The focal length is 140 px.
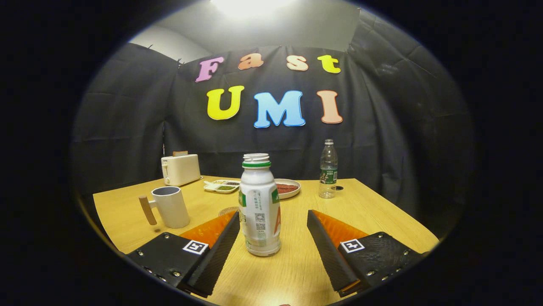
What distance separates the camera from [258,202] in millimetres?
161

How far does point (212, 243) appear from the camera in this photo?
7.5 cm

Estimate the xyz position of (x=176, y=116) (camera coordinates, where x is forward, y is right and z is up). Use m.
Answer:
(0.983, -0.893, 0.440)

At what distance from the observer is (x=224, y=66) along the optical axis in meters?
0.928

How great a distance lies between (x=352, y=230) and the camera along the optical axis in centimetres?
9.0

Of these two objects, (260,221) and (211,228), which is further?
(260,221)

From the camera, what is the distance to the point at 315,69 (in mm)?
855

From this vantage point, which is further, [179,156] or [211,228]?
[179,156]

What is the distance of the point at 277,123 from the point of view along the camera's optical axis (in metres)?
0.901

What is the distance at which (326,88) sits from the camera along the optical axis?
2.798 feet

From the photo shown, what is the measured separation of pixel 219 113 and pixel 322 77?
849 millimetres

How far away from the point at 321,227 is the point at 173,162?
0.705 m

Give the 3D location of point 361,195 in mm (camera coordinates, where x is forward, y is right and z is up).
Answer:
(417, 312, -152)

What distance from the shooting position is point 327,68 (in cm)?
84.2

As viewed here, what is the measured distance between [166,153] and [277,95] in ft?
3.702

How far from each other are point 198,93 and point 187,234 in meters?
1.282

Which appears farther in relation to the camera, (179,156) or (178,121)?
(178,121)
